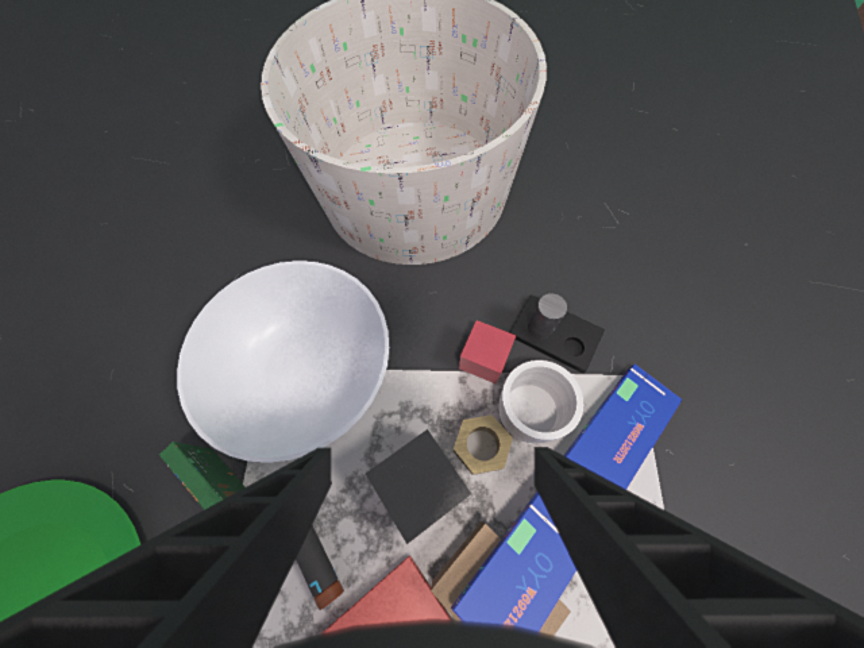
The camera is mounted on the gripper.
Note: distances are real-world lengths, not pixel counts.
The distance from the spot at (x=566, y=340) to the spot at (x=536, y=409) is 6.7 cm.
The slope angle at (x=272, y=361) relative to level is 1 degree.
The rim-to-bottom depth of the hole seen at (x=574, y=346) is 0.6 cm.
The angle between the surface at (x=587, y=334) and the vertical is 89 degrees.
